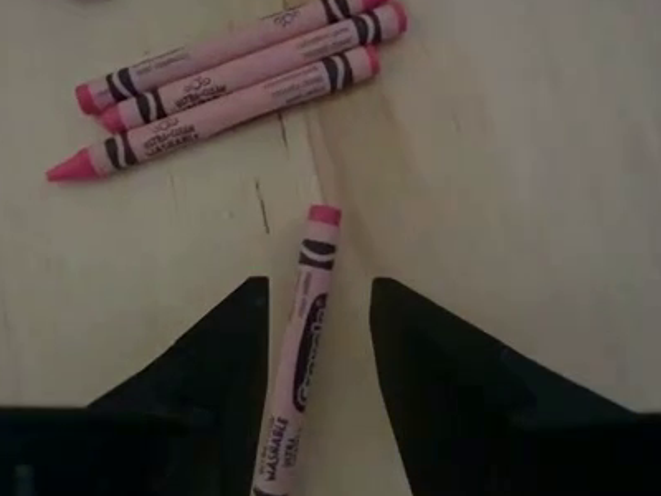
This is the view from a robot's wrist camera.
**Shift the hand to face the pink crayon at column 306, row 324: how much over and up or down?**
0.003 m left, 0.015 m down

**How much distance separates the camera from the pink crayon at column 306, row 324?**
0.131 m

